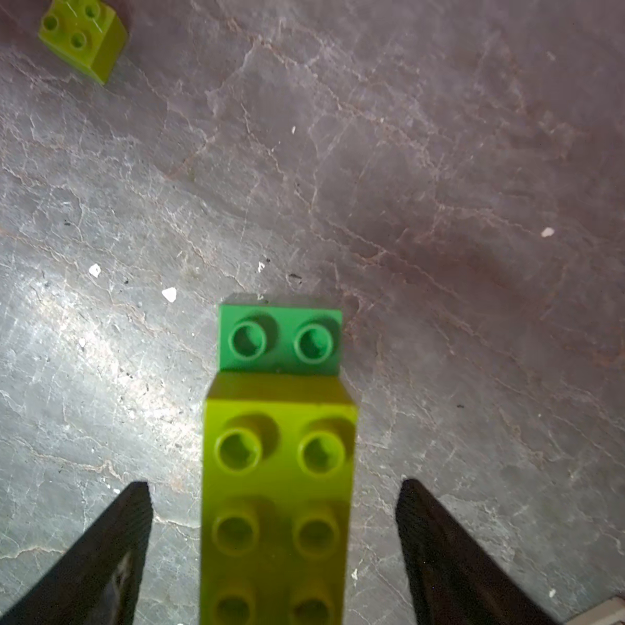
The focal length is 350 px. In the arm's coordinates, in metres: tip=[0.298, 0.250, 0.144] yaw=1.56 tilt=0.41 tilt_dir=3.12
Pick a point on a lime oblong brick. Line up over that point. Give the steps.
Lime oblong brick: pixel (282, 540)
Going straight down, the gripper lands at: (272, 505)
Error right in the image ≈ 0.002 m
Error up in the image ≈ 0.007 m (measured in the arm's xy plane; from this camera angle, the point appears below the landing spot)
Image right, in the arm's axes = (cos(yaw), sin(yaw)) = (cos(1.56), sin(1.56)) = (0.011, 1.000)
Image up, in the arm's axes = (-sin(yaw), cos(yaw)) = (-1.000, 0.011)
Move = error right × image right + error up × image up = 0.002 × (0.011, 1.000) + 0.007 × (-1.000, 0.011) = (-0.007, 0.002) m
New position = tip + move = (0.298, 0.250) + (-0.007, 0.002) = (0.291, 0.252) m
Length of the move = √((-0.007)² + 0.002²) = 0.007 m
Lined up already (within 0.02 m)? 0.007 < 0.02, so yes
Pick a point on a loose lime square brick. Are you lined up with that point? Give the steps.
Loose lime square brick: pixel (83, 38)
Going straight down, the gripper lands at: (272, 505)
Error right in the image ≈ -0.103 m
Error up in the image ≈ 0.178 m
Image right, in the arm's axes = (cos(yaw), sin(yaw)) = (cos(1.56), sin(1.56)) = (0.011, 1.000)
Image up, in the arm's axes = (-sin(yaw), cos(yaw)) = (-1.000, 0.011)
Move = error right × image right + error up × image up = -0.103 × (0.011, 1.000) + 0.178 × (-1.000, 0.011) = (-0.179, -0.101) m
New position = tip + move = (0.298, 0.250) + (-0.179, -0.101) = (0.119, 0.149) m
Length of the move = √((-0.179)² + (-0.101)²) = 0.206 m
Lined up (within 0.02 m)? 0.206 ≥ 0.02, so no
